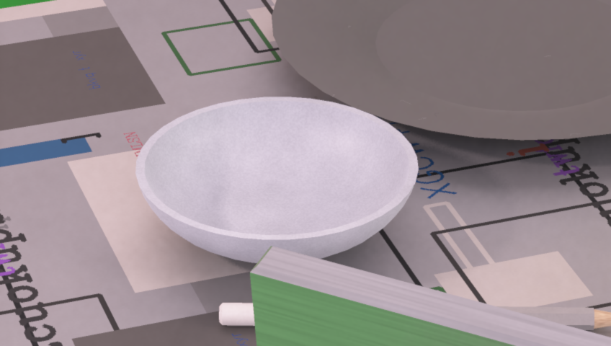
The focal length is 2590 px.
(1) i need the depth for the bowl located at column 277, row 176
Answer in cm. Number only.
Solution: 91.7
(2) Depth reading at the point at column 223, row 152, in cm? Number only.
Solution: 91.9
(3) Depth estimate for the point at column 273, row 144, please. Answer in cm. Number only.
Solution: 92.4
